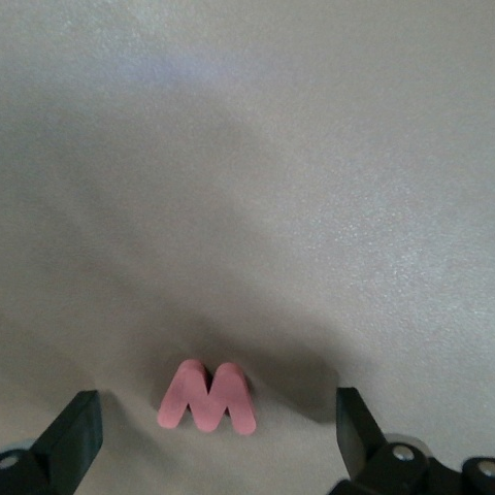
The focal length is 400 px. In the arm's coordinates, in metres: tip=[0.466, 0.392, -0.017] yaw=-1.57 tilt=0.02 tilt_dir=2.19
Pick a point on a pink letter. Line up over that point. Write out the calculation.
Pink letter: pixel (228, 394)
Spot straight below the gripper: (219, 394)
Gap right in the picture ≈ 0.005 m
Gap up in the picture ≈ 0.011 m
Picture right, in the arm's axes = (cos(yaw), sin(yaw)) = (cos(-1.57), sin(-1.57)) = (0.001, -1.000)
Picture up, in the arm's axes = (-sin(yaw), cos(yaw)) = (1.000, 0.001)
Move = gap right · picture right + gap up · picture up = 0.005 · (0.001, -1.000) + 0.011 · (1.000, 0.001) = (0.011, -0.005) m
Goal = tip + move = (0.466, 0.392) + (0.011, -0.005) = (0.477, 0.387) m
Length of the move = √(0.011² + (-0.005)²) = 0.012 m
Lined up before moving (within 0.02 m)? 0.012 < 0.02, so yes
